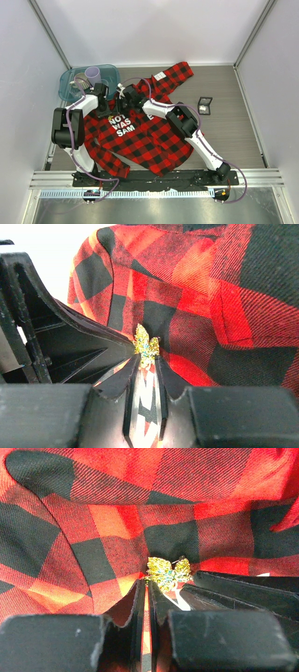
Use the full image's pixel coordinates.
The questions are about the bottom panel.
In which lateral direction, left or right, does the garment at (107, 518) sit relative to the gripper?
left
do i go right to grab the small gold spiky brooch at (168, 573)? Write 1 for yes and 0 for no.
1
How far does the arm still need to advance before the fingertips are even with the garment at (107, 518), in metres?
0.018
